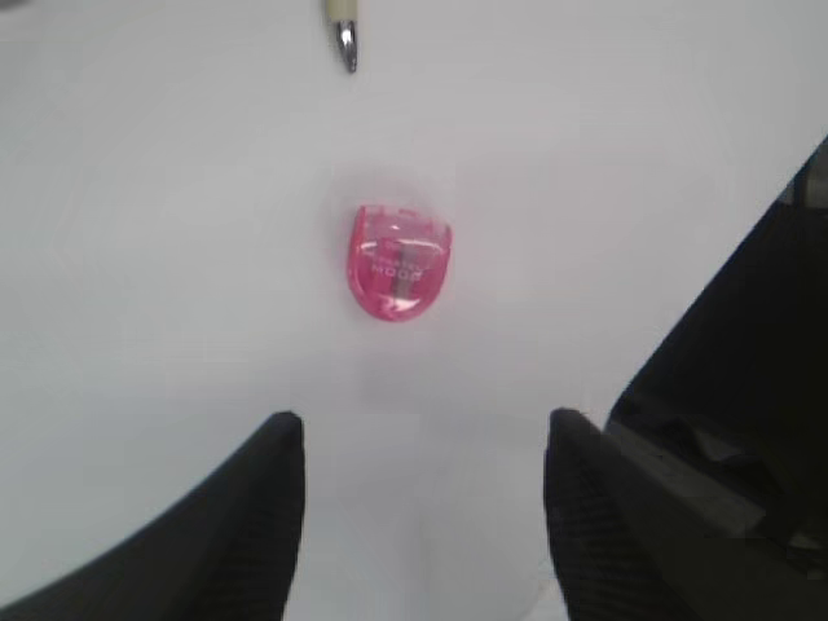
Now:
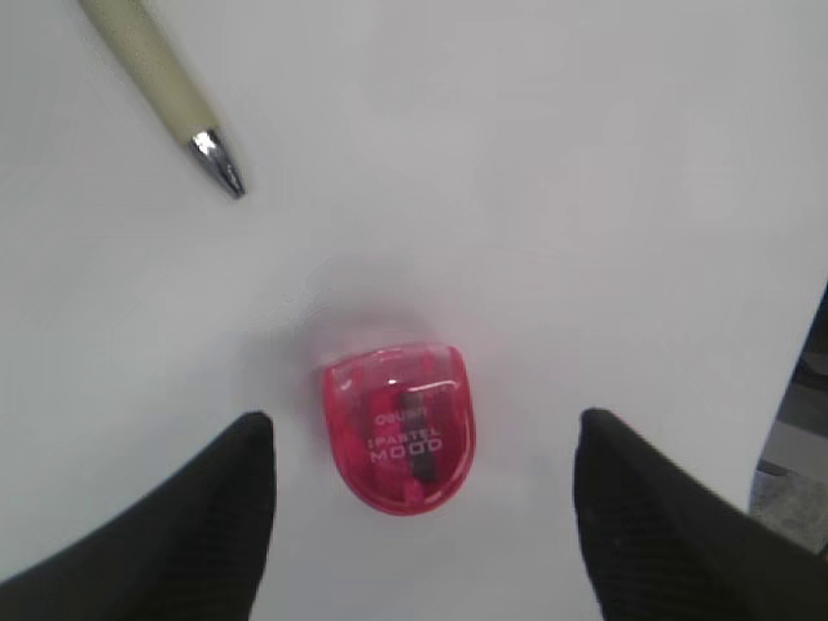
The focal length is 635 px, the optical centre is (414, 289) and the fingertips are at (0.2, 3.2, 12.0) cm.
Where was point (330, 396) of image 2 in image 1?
[360, 224]
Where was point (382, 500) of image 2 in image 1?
[368, 300]
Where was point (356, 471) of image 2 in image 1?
[358, 275]
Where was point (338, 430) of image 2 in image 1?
[357, 247]
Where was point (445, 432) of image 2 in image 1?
[425, 273]
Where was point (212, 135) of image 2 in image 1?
[352, 27]
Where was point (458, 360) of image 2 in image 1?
[449, 235]
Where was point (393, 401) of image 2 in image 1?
[398, 242]
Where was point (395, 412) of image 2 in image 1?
[397, 248]
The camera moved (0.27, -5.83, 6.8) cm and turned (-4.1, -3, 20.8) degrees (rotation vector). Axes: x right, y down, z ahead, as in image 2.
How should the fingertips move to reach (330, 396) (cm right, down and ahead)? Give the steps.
Match in image 1: (360, 224)
Lens distortion: small
Corrected for the turn = (360, 224) rotated by (4.1, 3, -20.8) degrees = (365, 197)
Disparity in y = 197 − 396 = -199 px
Pixels from centre = 197 − 289 = -92 px
Depth = (focal length × move down − pixels from centre × move ahead) ÷ disparity = (635 × (-5.83) − (-92) × 6.8) ÷ (-199) = (-3702.05 − (-625.6)) ÷ (-199) = -3076.45 ÷ (-199) = 15.5 cm
Right of the camera = (x − centre x) × depth ÷ focal length = (330 − 414) × 15.5 ÷ 635 = -2.1 cm
Down from the camera = (y − centre y) × depth ÷ focal length = (396 − 289) × 15.5 ÷ 635 = 2.6 cm
From the fingertips = (right, down, depth) − fingertips = (-2.1, 2.6, 15.5) − (0.2, 3.2, 12.0) = (-2.3, -0.6, 3.5) cm
Between the fingers? no
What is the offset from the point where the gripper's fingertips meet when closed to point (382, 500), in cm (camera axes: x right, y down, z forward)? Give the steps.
Match in image 1: (368, 300)
Lens distortion: small
Corrected for the turn = (368, 300) rotated by (4.1, 3, -20.8) degrees = (399, 265)
Disparity in y = 265 − 500 = -235 px
Pixels from centre = 265 − 289 = -24 px
Depth = (focal length × move down − pixels from centre × move ahead) ÷ disparity = (635 × (-5.83) − (-24) × 6.8) ÷ (-235) = (-3702.05 − (-163.2)) ÷ (-235) = -3538.85 ÷ (-235) = 15.1 cm
Right of the camera = (x − centre x) × depth ÷ focal length = (382 − 414) × 15.1 ÷ 635 = -0.8 cm
Down from the camera = (y − centre y) × depth ÷ focal length = (500 − 289) × 15.1 ÷ 635 = 5.0 cm
From the fingertips = (right, down, depth) − fingertips = (-0.8, 5.0, 15.1) − (0.2, 3.2, 12.0) = (-1.0, 1.8, 3.1) cm
Between the fingers? no
